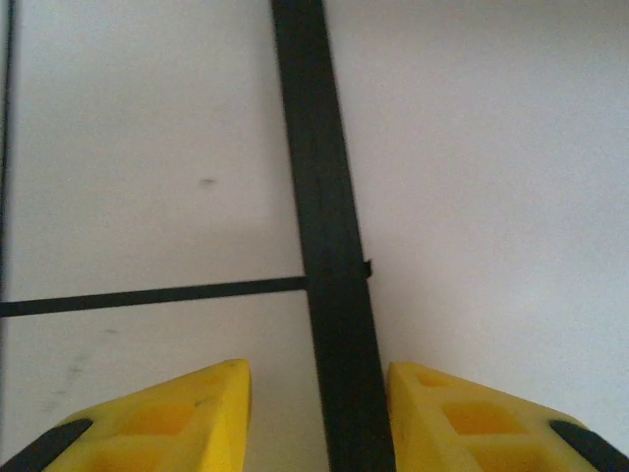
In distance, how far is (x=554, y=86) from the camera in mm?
120

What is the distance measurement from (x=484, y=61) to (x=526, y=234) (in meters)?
0.056

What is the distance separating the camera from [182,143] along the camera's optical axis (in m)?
0.112

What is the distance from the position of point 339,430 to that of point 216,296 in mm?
46

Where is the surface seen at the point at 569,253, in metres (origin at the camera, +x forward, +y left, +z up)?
(0.110, -0.073, -0.004)

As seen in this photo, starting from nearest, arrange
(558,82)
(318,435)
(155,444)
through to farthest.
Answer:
(155,444) < (318,435) < (558,82)

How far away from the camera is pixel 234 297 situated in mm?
104

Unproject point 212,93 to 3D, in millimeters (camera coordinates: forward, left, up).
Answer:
(114, 29, 43)

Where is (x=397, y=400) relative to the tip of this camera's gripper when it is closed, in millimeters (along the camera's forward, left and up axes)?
(-8, -17, -2)

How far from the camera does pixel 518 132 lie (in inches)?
4.60

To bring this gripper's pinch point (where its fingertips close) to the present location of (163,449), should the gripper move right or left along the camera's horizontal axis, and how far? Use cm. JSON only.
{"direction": "left", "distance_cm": 2.4}

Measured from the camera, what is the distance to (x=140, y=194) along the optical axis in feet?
0.358

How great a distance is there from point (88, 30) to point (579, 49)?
0.155m

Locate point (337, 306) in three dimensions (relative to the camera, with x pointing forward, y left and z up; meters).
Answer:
(0.103, -0.007, -0.018)

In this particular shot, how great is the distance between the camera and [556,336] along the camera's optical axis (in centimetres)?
10.5

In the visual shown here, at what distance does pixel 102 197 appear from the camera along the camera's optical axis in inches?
4.30

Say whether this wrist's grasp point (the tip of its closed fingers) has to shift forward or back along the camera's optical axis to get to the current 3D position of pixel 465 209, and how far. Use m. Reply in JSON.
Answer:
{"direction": "forward", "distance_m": 0.017}

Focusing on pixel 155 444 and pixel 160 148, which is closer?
pixel 155 444

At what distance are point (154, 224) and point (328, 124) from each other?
57 millimetres

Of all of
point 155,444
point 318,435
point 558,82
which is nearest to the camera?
point 155,444

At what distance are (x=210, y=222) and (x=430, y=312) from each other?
65 mm

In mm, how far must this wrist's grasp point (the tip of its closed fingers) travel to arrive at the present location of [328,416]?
12

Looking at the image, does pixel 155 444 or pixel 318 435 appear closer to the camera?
pixel 155 444

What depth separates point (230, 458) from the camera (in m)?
0.077

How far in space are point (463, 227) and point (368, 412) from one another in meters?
0.057

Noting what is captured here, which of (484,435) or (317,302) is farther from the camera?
(317,302)

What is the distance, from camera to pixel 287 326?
0.337 feet
